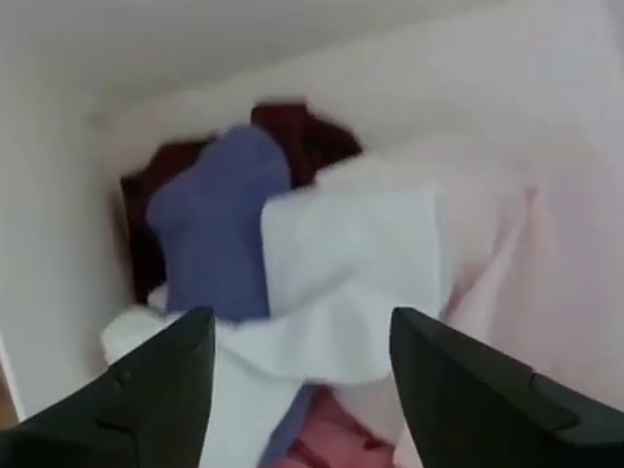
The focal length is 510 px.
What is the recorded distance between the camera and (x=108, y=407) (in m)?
0.059

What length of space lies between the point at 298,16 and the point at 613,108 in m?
0.207

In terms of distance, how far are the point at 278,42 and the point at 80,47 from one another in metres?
0.110

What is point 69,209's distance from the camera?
0.216m

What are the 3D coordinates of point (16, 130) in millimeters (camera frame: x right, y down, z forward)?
(-117, -41, 188)

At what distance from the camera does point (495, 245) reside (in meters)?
0.257

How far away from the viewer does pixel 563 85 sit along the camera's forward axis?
0.330m

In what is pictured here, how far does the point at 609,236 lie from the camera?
323 millimetres

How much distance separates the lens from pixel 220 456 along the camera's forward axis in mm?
192

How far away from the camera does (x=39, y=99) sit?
21.8 centimetres

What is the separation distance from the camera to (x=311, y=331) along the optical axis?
205 mm

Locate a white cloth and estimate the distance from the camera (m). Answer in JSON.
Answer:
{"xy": [348, 267], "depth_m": 0.214}

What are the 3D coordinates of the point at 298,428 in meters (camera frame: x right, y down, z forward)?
(-0.006, 0.081, 0.210)

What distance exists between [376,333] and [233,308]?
0.215ft

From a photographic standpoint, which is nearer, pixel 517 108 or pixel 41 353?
pixel 41 353

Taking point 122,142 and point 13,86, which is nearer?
point 13,86

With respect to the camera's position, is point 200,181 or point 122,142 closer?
point 200,181

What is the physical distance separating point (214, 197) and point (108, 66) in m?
0.084
